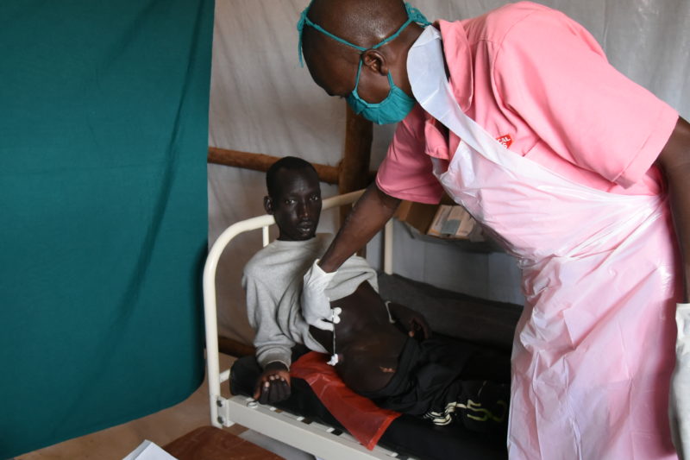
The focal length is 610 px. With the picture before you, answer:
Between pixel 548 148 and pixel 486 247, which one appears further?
pixel 486 247

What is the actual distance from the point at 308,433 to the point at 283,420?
101 mm

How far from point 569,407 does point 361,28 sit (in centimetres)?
81

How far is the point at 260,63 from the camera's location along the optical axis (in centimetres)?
277

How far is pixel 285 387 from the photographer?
1756mm

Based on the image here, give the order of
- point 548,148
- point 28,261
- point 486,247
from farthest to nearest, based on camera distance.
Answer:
point 486,247
point 28,261
point 548,148

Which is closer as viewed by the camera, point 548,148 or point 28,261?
point 548,148

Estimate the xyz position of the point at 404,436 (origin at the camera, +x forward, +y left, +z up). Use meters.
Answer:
(1.58, -0.15, -0.54)

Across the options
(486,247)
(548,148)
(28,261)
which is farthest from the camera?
(486,247)

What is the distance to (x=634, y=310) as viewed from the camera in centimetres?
107

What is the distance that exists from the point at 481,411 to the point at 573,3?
1.27 m

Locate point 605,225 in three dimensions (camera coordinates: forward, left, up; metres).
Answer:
(1.09, -0.47, 0.01)

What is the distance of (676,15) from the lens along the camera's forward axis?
174 centimetres

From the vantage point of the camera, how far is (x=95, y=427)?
78.9 inches

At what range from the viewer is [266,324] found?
6.42 feet

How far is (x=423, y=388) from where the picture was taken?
1661 millimetres

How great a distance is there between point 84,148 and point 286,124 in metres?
1.13

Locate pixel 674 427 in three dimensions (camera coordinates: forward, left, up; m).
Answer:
(1.00, -0.54, -0.33)

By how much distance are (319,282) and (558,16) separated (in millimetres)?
906

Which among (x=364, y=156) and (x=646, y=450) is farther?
(x=364, y=156)

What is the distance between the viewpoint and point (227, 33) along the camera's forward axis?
285 cm

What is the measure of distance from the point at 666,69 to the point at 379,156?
1.11 meters

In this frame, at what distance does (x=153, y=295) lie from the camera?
204 centimetres
